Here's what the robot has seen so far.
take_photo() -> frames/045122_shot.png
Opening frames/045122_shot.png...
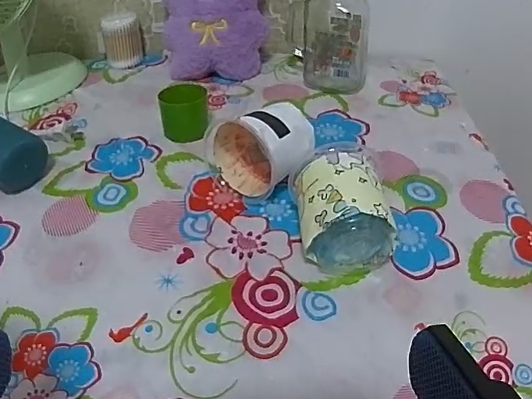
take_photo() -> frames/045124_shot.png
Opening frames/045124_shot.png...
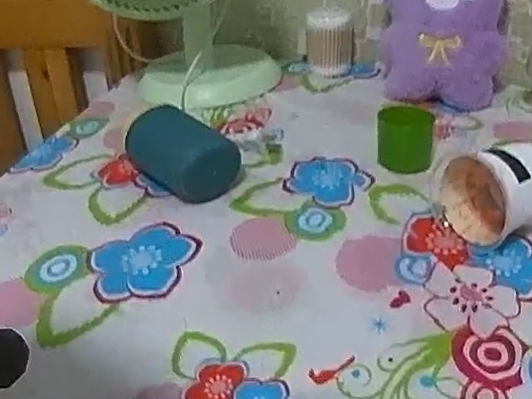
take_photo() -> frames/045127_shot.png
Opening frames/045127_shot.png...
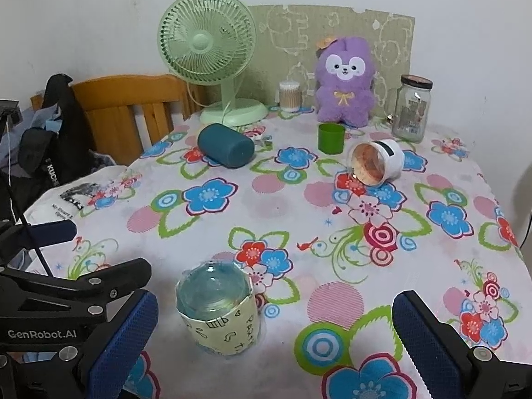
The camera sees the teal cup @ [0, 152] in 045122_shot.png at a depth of 43 cm.
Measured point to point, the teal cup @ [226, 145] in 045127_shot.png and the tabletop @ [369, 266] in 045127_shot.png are 30 cm apart.
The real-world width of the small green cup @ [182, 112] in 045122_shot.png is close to 5 cm.
